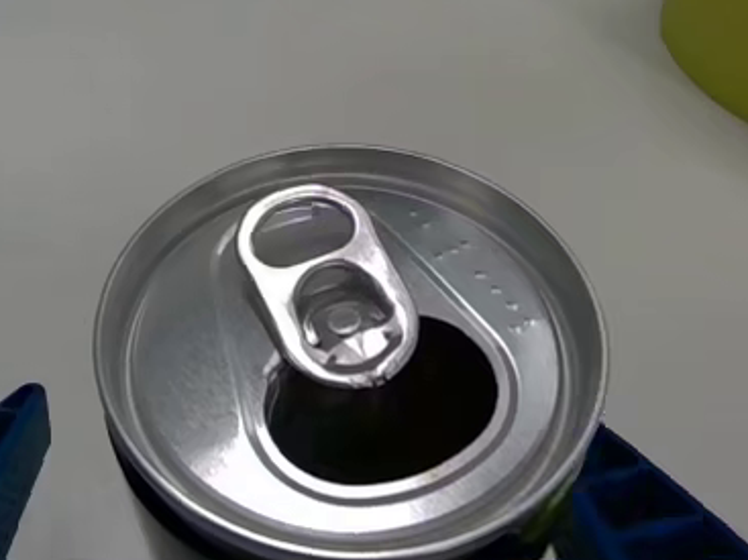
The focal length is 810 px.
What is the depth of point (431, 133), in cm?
26.3
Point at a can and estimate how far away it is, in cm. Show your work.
Position in the image: (345, 440)
Edge pixels: (150, 541), (603, 386)
Span in the image = √((603 - 150)² + (541 - 386)²) = 479 px
Actual span ≈ 4.5 cm
Depth = focal length × actual span / span in the image = 810 × 4.5 / 479 = 7.6 cm
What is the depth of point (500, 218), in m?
0.09
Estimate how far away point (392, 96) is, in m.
0.28
